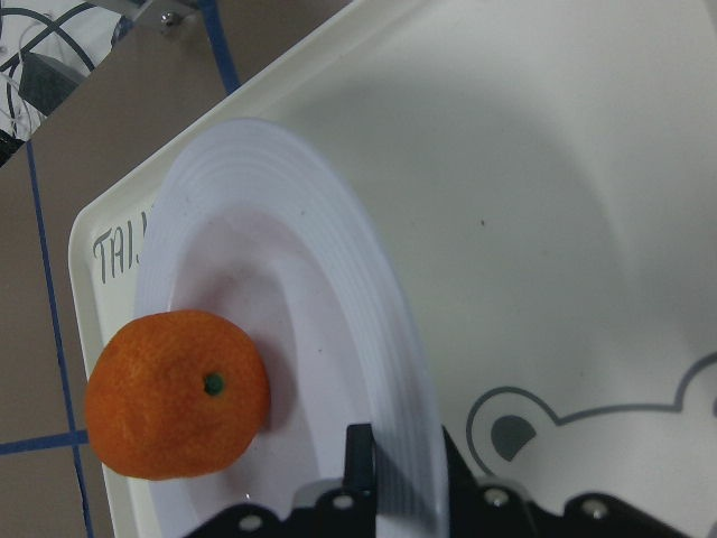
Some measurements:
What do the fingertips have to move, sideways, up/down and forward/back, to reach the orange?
Left: 79mm, up: 8mm, forward: 32mm.

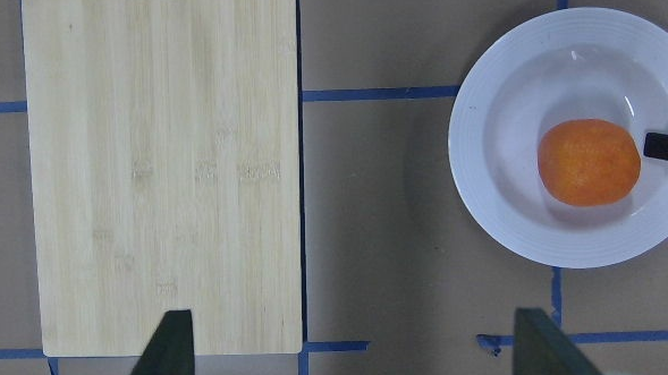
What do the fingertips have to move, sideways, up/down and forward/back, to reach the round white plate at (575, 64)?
Right: 217mm, up: 85mm, forward: 310mm.

